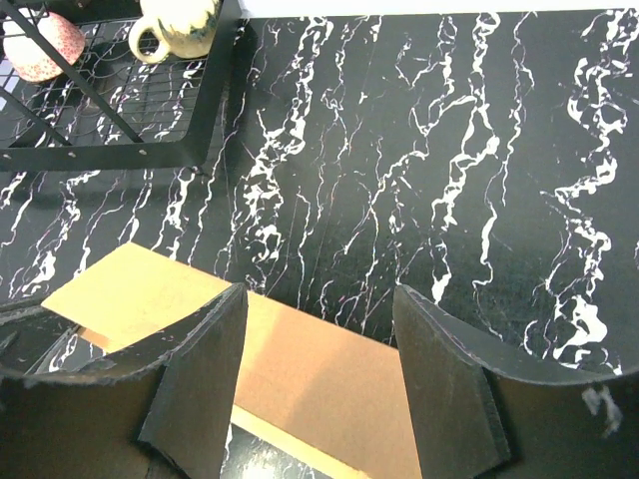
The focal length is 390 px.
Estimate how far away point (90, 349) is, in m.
0.441
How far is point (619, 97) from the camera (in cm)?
39.0
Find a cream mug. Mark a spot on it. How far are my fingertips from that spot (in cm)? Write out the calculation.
Where the fingertips would meet: pixel (318, 294), depth: about 14.9 cm
Cream mug: pixel (183, 25), depth: about 48.7 cm
Forward = object depth - fingertip depth = 48.7 - 14.9 = 33.8 cm
Right of the fingertips: about -17.5 cm
Down from the fingertips: about -29.4 cm
Total distance = sqrt(forward^2 + right^2 + down^2) = sqrt(33.8^2 + (-17.5)^2 + (-29.4)^2) = 48.1 cm
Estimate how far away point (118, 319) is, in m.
0.204
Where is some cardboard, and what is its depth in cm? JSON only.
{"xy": [320, 391], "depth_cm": 17.5}
